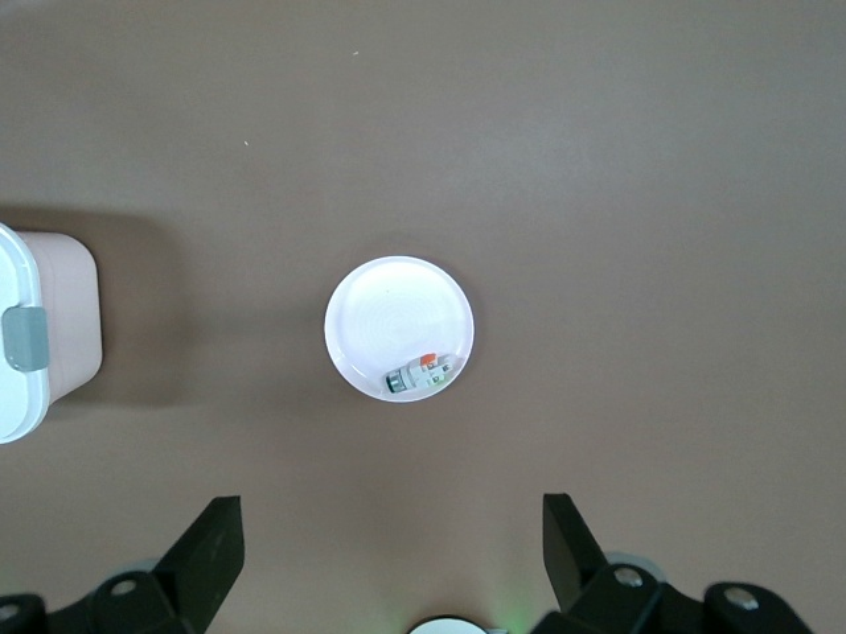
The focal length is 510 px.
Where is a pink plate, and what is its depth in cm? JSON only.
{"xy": [402, 318], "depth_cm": 64.3}
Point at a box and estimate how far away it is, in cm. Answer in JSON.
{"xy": [40, 329], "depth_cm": 51.2}
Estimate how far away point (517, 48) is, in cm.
58.4
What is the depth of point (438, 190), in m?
0.617
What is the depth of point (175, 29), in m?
0.593
